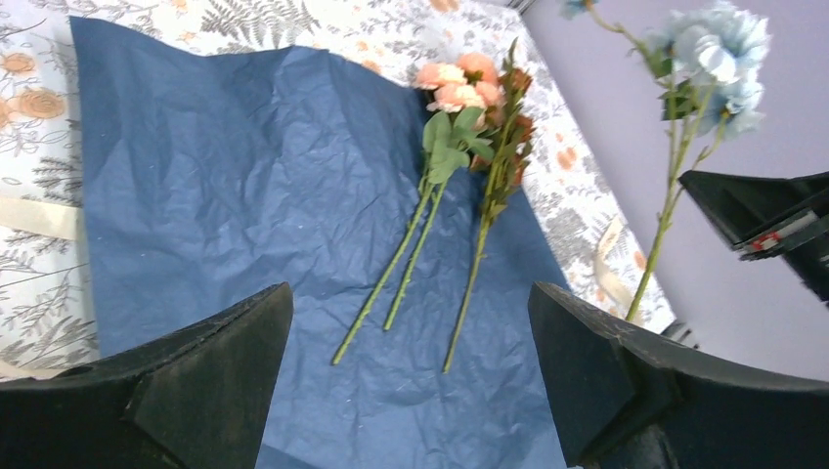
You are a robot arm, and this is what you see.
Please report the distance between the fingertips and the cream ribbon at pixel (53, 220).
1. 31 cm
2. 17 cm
1.
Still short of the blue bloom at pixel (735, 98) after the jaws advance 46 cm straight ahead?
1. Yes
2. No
2.
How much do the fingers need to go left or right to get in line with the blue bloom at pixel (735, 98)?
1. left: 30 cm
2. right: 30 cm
2.
